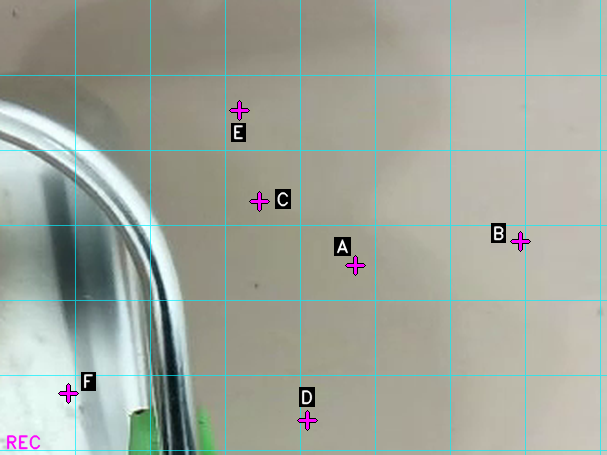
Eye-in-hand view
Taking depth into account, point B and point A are 5.8 centimeters apart.
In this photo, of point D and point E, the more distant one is point D.
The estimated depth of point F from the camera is 21.1 centimeters.
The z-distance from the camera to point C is 19.8 centimeters.
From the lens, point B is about 21.8 centimeters away.
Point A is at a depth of 21.1 centimeters.
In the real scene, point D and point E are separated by 11.2 centimeters, point to point.
